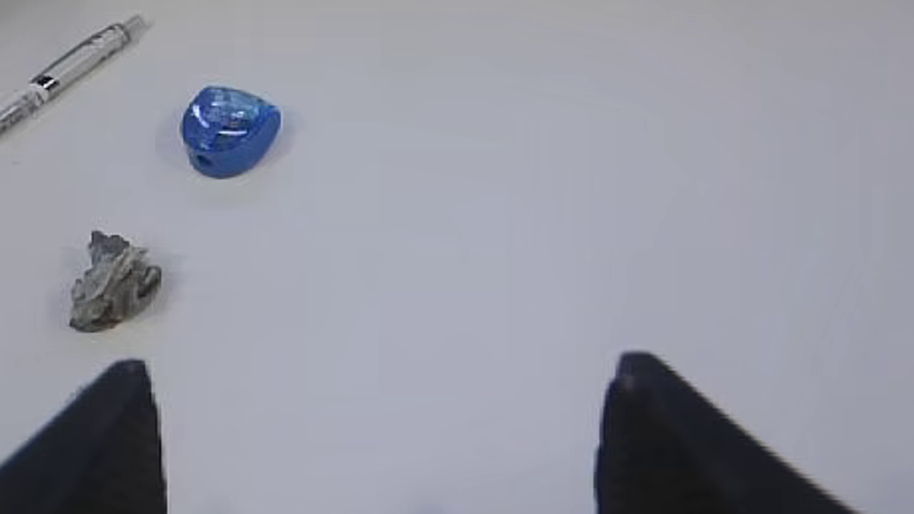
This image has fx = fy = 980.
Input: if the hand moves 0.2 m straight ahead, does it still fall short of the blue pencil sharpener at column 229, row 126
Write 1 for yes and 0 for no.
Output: 1
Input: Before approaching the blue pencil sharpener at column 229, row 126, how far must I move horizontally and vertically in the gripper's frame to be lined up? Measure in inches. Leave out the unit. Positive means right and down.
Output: (-2.2, 3.0)
